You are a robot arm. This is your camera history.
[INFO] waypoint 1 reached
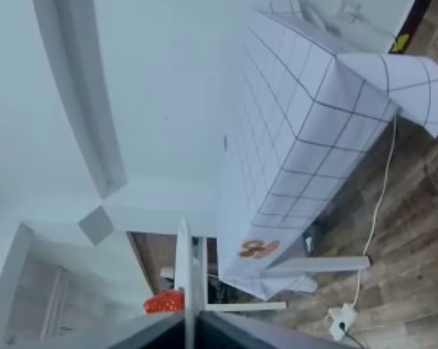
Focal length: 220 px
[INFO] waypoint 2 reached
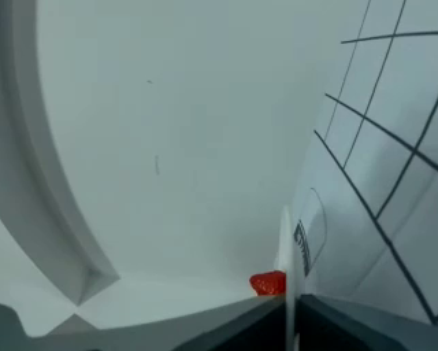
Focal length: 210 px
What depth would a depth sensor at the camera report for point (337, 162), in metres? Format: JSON {"answer_m": 0.164}
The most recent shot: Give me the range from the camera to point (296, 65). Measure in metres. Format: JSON {"answer_m": 0.304}
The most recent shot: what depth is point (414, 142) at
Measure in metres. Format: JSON {"answer_m": 0.071}
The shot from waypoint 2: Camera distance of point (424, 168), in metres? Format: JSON {"answer_m": 0.062}
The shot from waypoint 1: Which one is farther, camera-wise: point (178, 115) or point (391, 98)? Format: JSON {"answer": "point (178, 115)"}
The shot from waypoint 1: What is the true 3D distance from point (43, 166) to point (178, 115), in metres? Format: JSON {"answer_m": 0.857}
